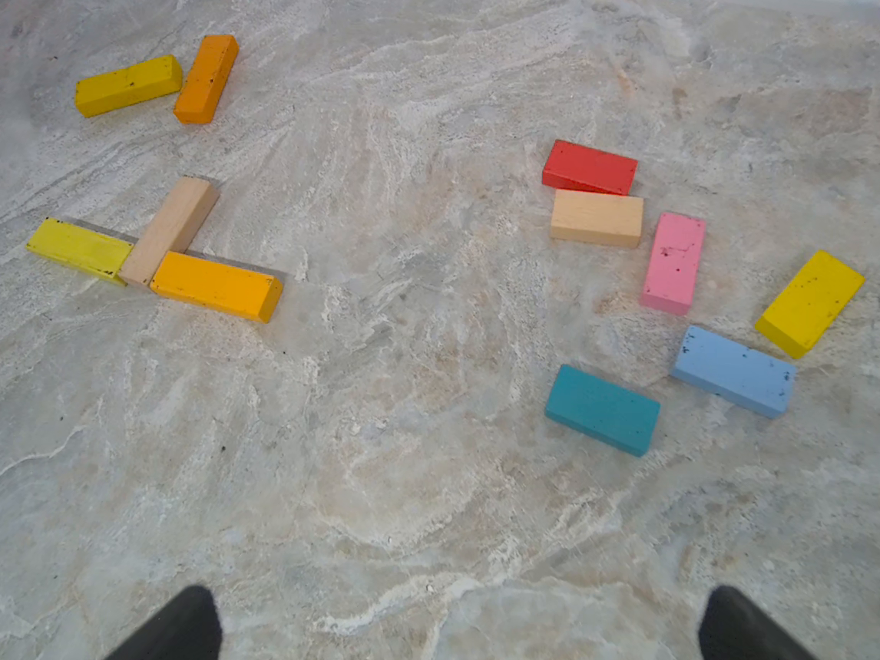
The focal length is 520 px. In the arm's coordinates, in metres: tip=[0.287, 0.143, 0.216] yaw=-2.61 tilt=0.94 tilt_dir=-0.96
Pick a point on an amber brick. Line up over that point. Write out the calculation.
Amber brick: pixel (216, 285)
Going straight down, the gripper lands at: (506, 609)
Gap right in the picture ≈ -0.195 m
Gap up in the picture ≈ 0.185 m
Picture right, in the arm's axes = (cos(yaw), sin(yaw)) = (cos(-2.61), sin(-2.61)) = (-0.862, -0.507)
Picture up, in the arm's axes = (-sin(yaw), cos(yaw)) = (0.507, -0.862)
Move = gap right × picture right + gap up × picture up = -0.195 × (-0.862, -0.507) + 0.185 × (0.507, -0.862) = (0.262, -0.061) m
Target = tip + move = (0.287, 0.143) + (0.262, -0.061) = (0.549, 0.082) m
Distance to move = √(0.262² + (-0.061)²) = 0.269 m
Lined up before the move (within 0.02 m)? 0.269 ≥ 0.02, so no
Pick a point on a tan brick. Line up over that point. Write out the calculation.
Tan brick: pixel (171, 230)
Going straight down, the gripper lands at: (506, 609)
Gap right in the picture ≈ -0.240 m
Gap up in the picture ≈ 0.231 m
Picture right, in the arm's axes = (cos(yaw), sin(yaw)) = (cos(-2.61), sin(-2.61)) = (-0.862, -0.507)
Picture up, in the arm's axes = (-sin(yaw), cos(yaw)) = (0.507, -0.862)
Move = gap right × picture right + gap up × picture up = -0.240 × (-0.862, -0.507) + 0.231 × (0.507, -0.862) = (0.324, -0.077) m
Target = tip + move = (0.287, 0.143) + (0.324, -0.077) = (0.611, 0.066) m
Distance to move = √(0.324² + (-0.077)²) = 0.333 m
Lined up before the move (within 0.02 m)? 0.333 ≥ 0.02, so no
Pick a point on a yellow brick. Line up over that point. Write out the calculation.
Yellow brick: pixel (80, 249)
Going straight down, the gripper lands at: (506, 609)
Gap right in the picture ≈ -0.311 m
Gap up in the picture ≈ 0.220 m
Picture right, in the arm's axes = (cos(yaw), sin(yaw)) = (cos(-2.61), sin(-2.61)) = (-0.862, -0.507)
Picture up, in the arm's axes = (-sin(yaw), cos(yaw)) = (0.507, -0.862)
Move = gap right × picture right + gap up × picture up = -0.311 × (-0.862, -0.507) + 0.220 × (0.507, -0.862) = (0.380, -0.032) m
Target = tip + move = (0.287, 0.143) + (0.380, -0.032) = (0.667, 0.111) m
Distance to move = √(0.380² + (-0.032)²) = 0.381 m
Lined up before the move (within 0.02 m)? 0.381 ≥ 0.02, so no
